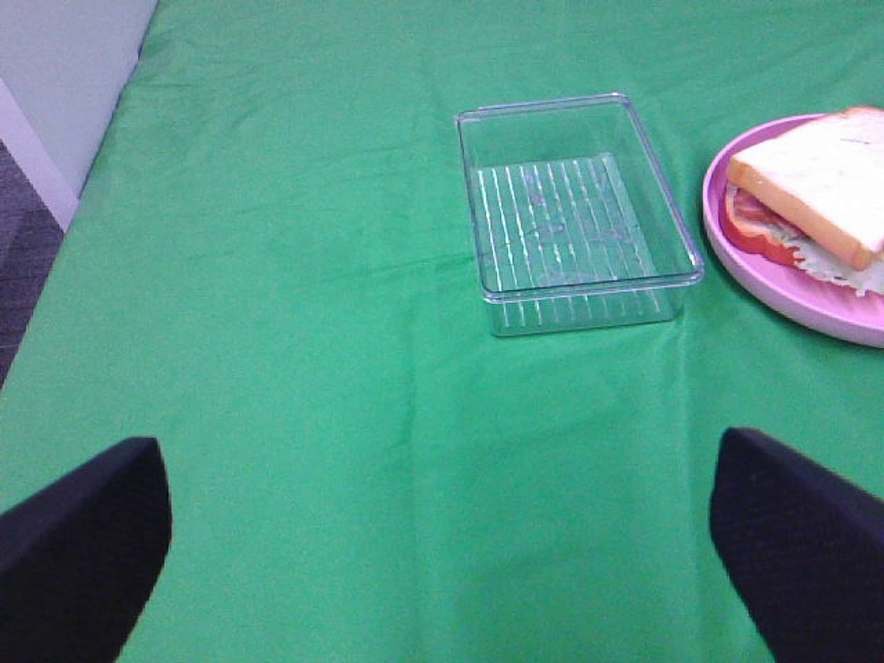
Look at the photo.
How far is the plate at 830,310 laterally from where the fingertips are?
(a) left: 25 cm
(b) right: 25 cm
(b)
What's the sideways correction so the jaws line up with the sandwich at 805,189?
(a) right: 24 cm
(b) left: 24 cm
(a)
